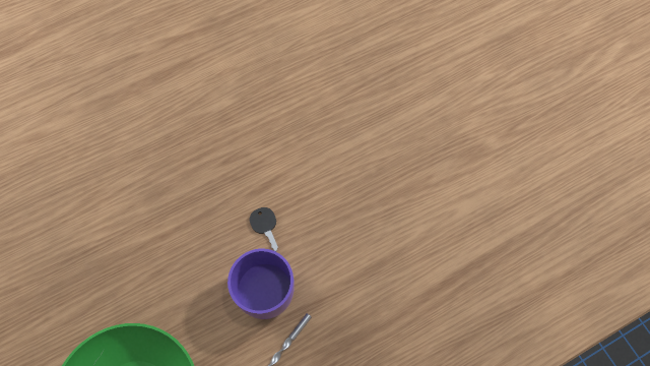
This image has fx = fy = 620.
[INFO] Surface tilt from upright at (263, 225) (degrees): 90
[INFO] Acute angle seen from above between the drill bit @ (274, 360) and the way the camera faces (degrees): 38
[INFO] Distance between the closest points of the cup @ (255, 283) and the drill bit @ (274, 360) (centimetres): 1.8
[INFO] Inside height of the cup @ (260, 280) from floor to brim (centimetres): 4.1
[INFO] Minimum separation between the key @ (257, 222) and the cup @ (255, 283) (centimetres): 1.2
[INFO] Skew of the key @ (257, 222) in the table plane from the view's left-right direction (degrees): 66
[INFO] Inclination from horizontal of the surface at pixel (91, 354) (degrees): 48
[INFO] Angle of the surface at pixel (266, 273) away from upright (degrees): 90
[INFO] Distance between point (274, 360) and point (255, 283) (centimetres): 7.7
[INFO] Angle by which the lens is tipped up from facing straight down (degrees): 22
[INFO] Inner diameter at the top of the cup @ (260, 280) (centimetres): 5.6
